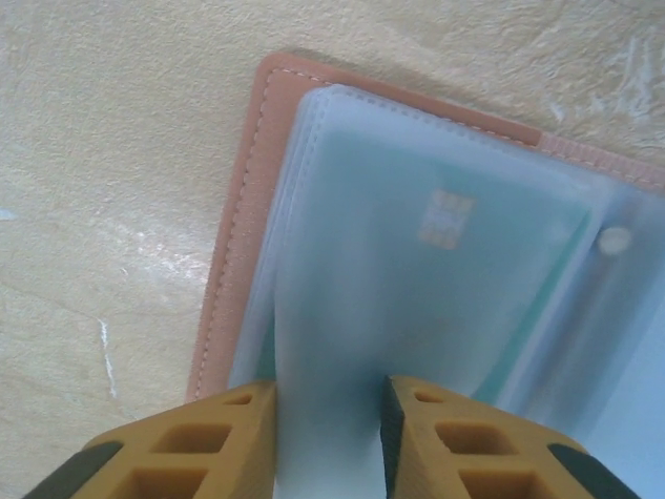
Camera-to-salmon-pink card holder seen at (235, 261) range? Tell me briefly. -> Maybe 96 mm.
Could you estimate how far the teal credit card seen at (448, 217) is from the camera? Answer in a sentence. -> I'd say 80 mm.
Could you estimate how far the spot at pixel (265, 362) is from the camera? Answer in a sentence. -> The camera is 98 mm from the spot at pixel (265, 362).
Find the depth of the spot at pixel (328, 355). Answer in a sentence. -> I'd estimate 88 mm.
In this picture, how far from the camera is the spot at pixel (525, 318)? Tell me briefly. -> 88 mm.
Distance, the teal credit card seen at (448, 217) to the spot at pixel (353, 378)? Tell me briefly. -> approx 40 mm
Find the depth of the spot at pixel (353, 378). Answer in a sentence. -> It's roughly 90 mm from the lens.
